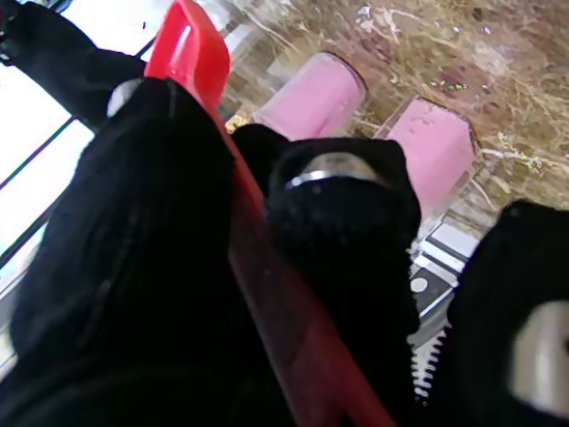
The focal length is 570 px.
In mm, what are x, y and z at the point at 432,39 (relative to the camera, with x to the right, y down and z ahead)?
(84, -99, 311)

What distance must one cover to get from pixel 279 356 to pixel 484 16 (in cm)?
24.4

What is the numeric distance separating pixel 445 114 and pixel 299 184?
319 mm

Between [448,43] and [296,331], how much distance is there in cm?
27.4

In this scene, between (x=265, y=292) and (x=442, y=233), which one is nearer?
(x=265, y=292)

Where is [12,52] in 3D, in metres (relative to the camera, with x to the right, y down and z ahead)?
(-0.185, -0.111, 0.393)

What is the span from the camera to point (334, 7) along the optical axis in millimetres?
359

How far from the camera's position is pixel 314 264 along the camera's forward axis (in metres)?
0.07

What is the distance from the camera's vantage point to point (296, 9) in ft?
1.32

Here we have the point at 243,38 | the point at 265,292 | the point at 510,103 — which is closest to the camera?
the point at 265,292

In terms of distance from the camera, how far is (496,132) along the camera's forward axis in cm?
35.0

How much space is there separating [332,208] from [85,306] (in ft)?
0.10

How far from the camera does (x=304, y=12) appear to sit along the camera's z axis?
1.301ft

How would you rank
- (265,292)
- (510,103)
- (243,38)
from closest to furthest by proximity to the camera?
1. (265,292)
2. (510,103)
3. (243,38)

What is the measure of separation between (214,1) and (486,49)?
300 mm

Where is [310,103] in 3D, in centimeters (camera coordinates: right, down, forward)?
(2.1, -8.5, 43.0)

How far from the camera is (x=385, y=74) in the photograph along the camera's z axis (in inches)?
15.30

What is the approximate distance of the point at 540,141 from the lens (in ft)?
1.06

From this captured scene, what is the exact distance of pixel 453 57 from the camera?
313mm

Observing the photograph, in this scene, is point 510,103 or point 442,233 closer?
point 510,103

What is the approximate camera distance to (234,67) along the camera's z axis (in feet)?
2.09
